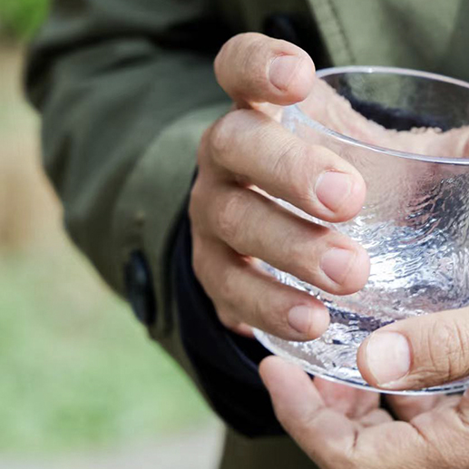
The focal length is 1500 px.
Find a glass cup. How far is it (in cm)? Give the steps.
Location: (418, 200)
Edges: (361, 387), (454, 80)
Span in pixels = √((454 - 361)² + (387 - 80)²) = 321 px
Physical span ≈ 10.3 cm
Distance from the camera = focal length · physical span / span in pixels = 1500 · 10.3 / 321 = 48.1 cm
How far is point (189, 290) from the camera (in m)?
0.576
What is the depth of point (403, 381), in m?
0.465
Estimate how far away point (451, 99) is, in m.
0.533
